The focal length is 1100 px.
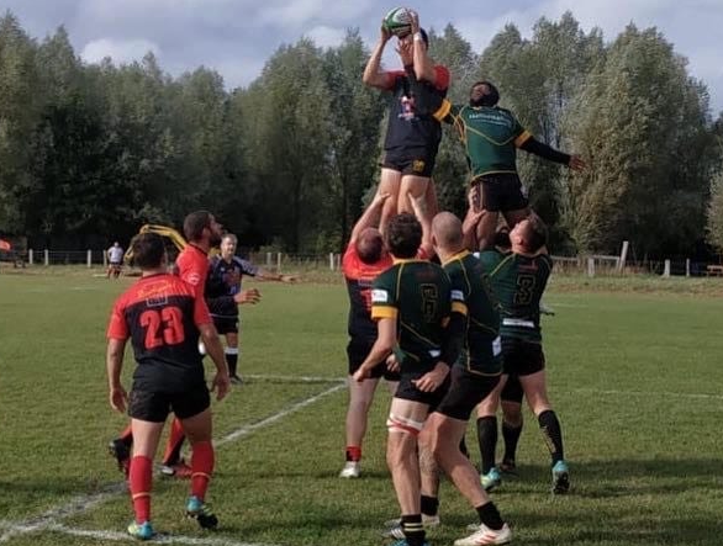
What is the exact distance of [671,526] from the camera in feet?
26.6

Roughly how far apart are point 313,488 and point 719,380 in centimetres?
991

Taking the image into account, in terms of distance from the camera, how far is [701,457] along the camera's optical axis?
10736 mm

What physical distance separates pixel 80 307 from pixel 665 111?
45.3m

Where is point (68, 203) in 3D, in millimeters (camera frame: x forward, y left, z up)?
(68419, 18585, 4418)

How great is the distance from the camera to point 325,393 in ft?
46.9

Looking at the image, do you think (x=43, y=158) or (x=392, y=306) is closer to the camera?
(x=392, y=306)

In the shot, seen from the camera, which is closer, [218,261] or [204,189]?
[218,261]

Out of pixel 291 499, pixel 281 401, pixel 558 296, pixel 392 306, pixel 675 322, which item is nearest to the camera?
pixel 392 306

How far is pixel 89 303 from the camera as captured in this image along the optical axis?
1245 inches

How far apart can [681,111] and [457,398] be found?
206ft

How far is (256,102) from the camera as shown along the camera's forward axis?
248 ft

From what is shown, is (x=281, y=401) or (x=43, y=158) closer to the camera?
(x=281, y=401)

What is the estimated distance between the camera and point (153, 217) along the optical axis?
68.5 metres

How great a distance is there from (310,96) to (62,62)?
1684 cm

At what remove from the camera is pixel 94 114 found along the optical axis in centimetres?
7016

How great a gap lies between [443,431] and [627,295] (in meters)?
42.8

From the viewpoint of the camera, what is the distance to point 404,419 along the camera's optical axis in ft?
23.1

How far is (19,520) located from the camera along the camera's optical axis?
750 cm

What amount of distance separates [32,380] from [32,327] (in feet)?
27.7

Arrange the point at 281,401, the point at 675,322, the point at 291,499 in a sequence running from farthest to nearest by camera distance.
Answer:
the point at 675,322
the point at 281,401
the point at 291,499

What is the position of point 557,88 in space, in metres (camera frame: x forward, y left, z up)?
(72.32, -12.28, 11.72)

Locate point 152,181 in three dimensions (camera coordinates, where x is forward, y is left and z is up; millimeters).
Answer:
(69641, 13395, 5862)
